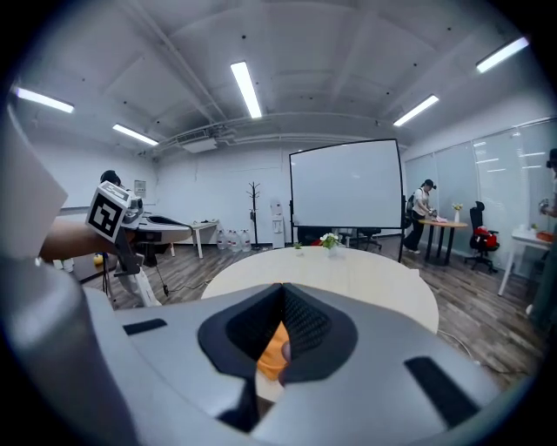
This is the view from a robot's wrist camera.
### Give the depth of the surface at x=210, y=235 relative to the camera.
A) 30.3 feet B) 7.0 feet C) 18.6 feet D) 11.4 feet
D) 11.4 feet

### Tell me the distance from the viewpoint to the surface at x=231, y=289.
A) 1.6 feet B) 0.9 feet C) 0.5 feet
A) 1.6 feet

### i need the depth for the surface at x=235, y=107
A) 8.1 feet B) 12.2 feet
A) 8.1 feet

